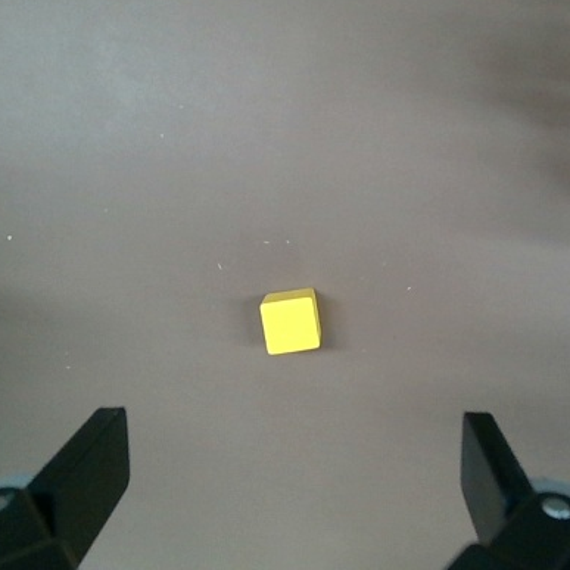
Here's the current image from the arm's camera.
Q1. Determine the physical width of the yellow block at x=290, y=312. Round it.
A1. 0.05 metres

